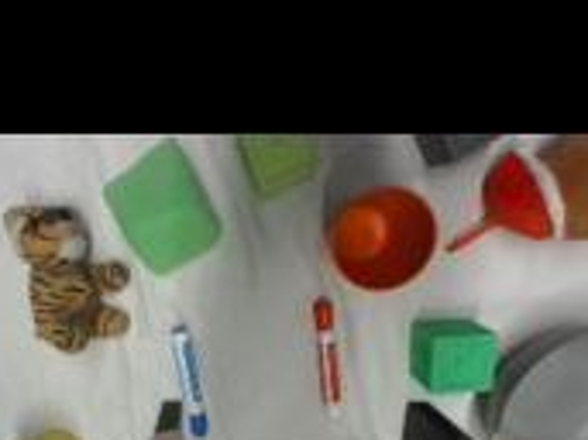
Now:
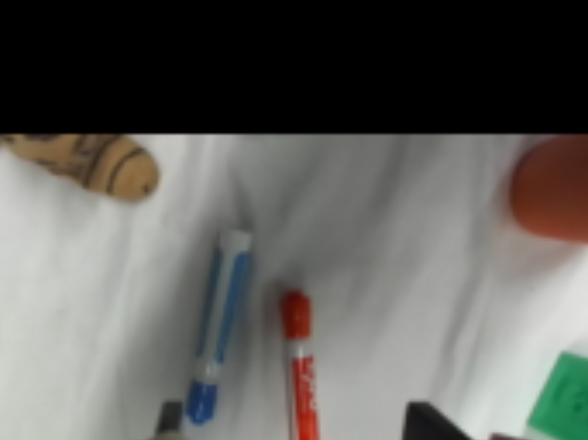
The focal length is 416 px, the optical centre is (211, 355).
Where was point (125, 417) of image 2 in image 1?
out of view
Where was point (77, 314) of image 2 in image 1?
[115, 399]
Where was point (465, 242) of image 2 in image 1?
[316, 284]
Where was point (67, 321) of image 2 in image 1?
[112, 404]
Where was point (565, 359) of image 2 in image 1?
[419, 326]
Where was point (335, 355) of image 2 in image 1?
[266, 374]
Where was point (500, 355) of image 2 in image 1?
[372, 340]
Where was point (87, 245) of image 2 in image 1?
[107, 363]
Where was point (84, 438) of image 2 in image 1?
out of view
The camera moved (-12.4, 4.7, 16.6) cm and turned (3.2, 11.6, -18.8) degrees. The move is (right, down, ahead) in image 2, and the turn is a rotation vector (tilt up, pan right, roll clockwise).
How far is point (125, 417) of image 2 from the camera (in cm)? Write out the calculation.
Match in image 1: out of view, so can't triangulate
Estimated depth ≈ 27.7 cm
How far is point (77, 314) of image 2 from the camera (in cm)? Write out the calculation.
Match in image 1: (115, 399)
Lens distortion: small
With the camera's turn undone = (115, 399) rotated by (-3.2, -11.6, 18.8) degrees = (7, 376)
Parallax in x = 7 − 77 = -70 px
Pixels from centre = 7 − 211 = -204 px
Depth = (focal length × move right − pixels from centre × move ahead) / parallax = (416 × (-12.4) − (-204) × 16.6) / (-70) = (-5158.4 − (-3386.4)) / (-70) = -1772 / (-70) = 25.3 cm
